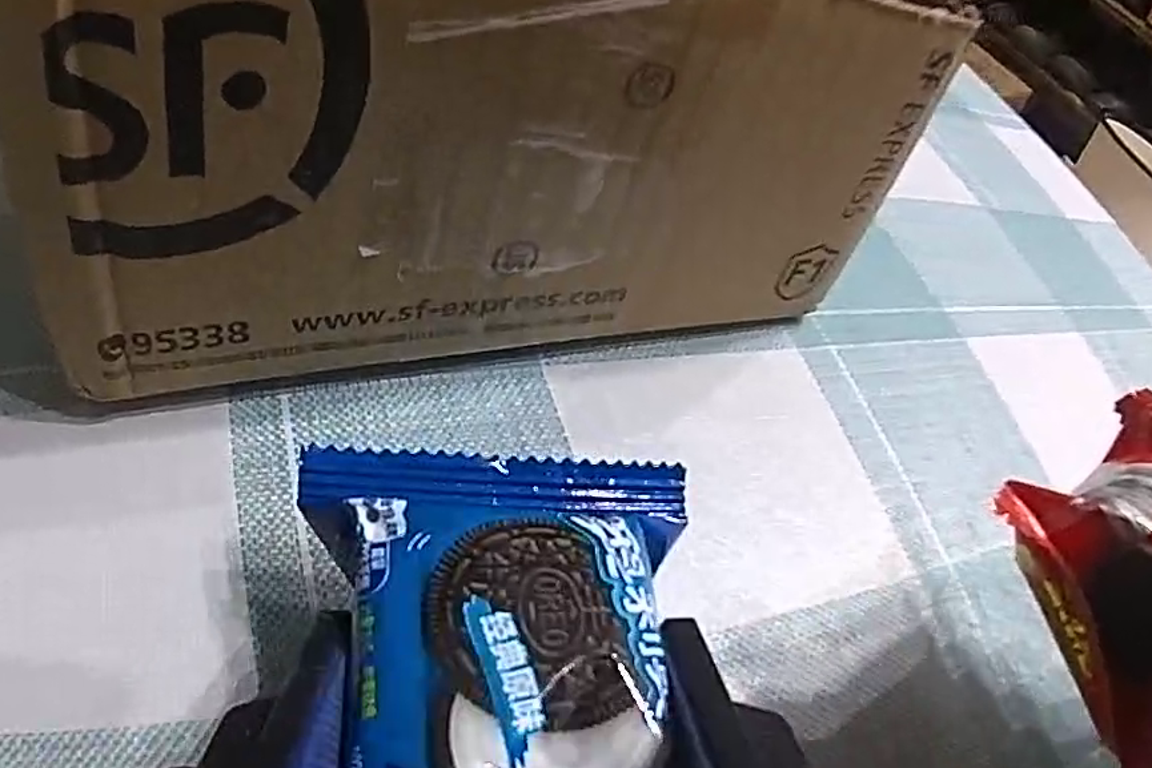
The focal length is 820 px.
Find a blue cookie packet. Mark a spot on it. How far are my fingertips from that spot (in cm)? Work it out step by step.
Where the fingertips would meet: pixel (508, 642), depth: about 13.1 cm
Blue cookie packet: pixel (501, 764), depth: about 9.7 cm
Forward = object depth - fingertip depth = 9.7 - 13.1 = -3.4 cm
Right of the fingertips: about -0.1 cm
Down from the fingertips: about 0.7 cm
Straight-line distance = sqrt(forward^2 + right^2 + down^2) = sqrt((-3.4)^2 + (-0.1)^2 + 0.7^2) = 3.5 cm
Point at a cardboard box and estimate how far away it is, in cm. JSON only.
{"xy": [294, 133], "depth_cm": 12.3}
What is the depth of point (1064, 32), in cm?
131.3
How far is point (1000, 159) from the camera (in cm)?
35.4
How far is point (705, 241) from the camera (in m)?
0.18
